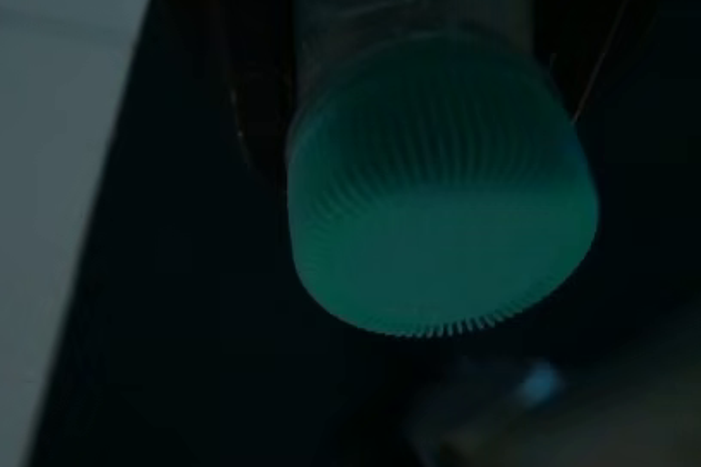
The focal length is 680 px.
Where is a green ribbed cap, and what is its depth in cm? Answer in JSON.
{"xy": [442, 198], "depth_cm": 6.4}
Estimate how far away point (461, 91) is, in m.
0.06
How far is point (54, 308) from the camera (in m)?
0.75
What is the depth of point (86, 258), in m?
0.70
